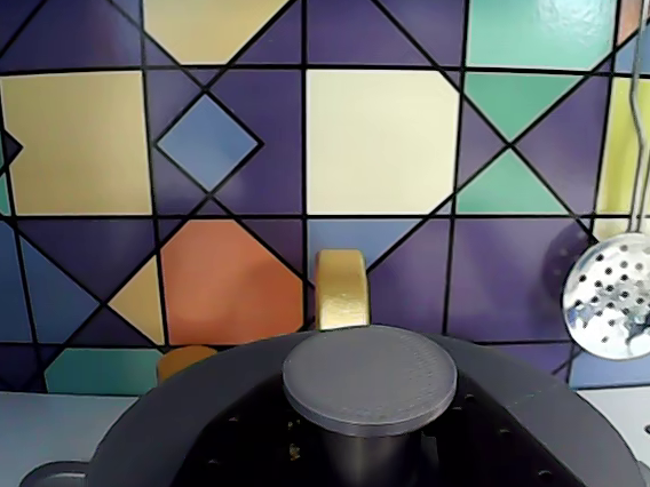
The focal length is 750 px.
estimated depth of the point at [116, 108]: 27 cm.
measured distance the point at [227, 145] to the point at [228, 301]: 6 cm.
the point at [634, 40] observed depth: 27 cm.
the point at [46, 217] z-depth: 29 cm.
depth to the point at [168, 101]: 27 cm.
